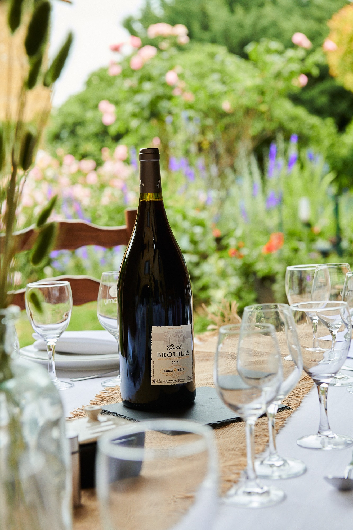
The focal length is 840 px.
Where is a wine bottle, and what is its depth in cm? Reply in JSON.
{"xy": [155, 307], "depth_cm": 116.3}
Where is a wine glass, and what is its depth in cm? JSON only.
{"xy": [248, 394], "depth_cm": 91.2}
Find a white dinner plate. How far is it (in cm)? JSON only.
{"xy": [71, 360], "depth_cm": 133.7}
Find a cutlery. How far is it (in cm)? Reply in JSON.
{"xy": [93, 376], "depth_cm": 130.3}
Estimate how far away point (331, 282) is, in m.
1.274
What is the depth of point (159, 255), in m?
1.195
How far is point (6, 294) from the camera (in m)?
0.814
